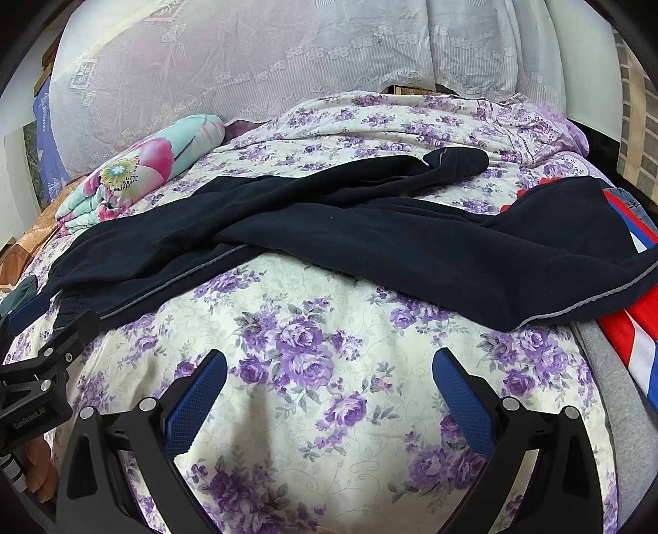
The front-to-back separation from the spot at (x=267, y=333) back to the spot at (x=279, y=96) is 15.0 inches.
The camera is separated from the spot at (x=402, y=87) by 18.2 inches.
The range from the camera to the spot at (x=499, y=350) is 5.0 inches.
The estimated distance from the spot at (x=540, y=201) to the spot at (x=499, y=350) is 5.9 inches.
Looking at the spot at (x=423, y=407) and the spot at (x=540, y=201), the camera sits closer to the spot at (x=423, y=407).
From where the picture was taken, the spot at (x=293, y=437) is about 4.3 inches away.
